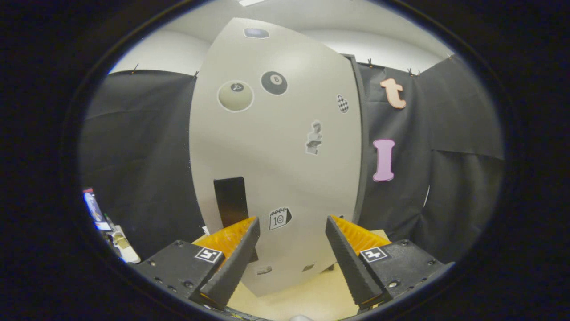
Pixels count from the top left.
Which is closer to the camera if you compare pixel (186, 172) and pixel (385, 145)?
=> pixel (385, 145)
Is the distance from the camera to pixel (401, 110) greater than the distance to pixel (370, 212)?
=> no
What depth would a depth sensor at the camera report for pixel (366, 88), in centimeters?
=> approx. 72.0 cm
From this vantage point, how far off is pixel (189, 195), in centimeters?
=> approx. 86.5 cm
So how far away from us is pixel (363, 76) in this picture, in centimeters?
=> approx. 70.7 cm
